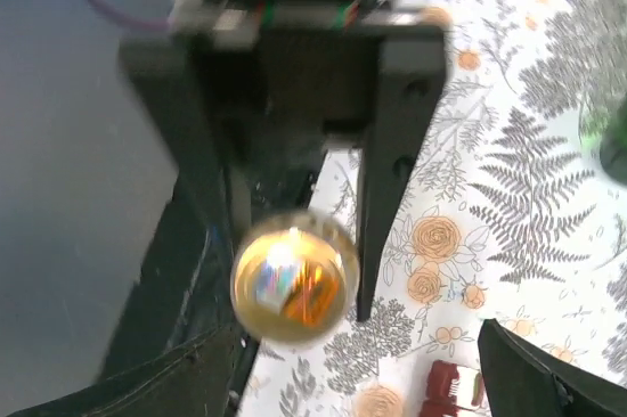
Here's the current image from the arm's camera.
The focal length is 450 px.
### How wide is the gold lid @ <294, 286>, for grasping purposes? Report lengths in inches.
1.7

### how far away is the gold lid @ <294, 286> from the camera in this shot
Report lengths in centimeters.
14.6

